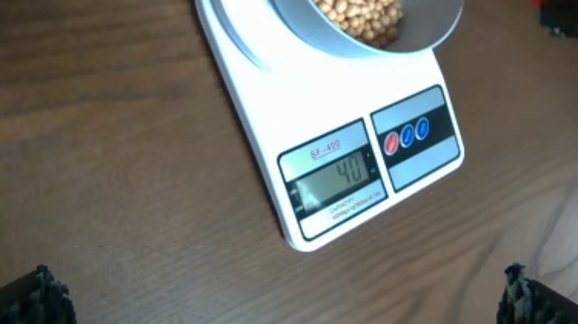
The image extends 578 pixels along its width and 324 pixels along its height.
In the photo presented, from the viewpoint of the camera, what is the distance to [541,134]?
428mm

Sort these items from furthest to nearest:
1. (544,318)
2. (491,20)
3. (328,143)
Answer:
(491,20) > (328,143) > (544,318)

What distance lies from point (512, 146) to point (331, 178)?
19.0 centimetres

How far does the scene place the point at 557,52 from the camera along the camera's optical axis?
45.2cm

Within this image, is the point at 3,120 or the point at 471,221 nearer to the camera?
the point at 3,120

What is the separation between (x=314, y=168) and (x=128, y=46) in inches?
5.11

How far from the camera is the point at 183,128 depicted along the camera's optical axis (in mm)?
291

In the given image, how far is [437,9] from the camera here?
29.5 cm

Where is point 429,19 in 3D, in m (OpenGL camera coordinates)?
(0.085, 0.086, -0.296)

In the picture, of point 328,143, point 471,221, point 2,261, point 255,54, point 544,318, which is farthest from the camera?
point 471,221

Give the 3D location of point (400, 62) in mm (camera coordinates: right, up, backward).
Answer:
(76, 68, -337)

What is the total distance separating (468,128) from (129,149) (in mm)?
257

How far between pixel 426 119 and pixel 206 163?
0.156 meters

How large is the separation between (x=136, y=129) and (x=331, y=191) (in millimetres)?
121

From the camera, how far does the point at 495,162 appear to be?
15.73 inches

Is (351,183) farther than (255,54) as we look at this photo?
Yes

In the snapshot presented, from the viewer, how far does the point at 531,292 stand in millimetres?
96

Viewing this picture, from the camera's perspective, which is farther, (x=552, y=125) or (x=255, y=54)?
(x=552, y=125)

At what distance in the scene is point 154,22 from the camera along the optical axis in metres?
0.291

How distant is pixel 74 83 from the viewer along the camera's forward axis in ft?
0.878

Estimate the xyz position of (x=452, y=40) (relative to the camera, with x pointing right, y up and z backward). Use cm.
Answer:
(13.2, 9.8, -39.6)

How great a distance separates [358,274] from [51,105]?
212 millimetres

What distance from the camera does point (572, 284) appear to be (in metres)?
0.421
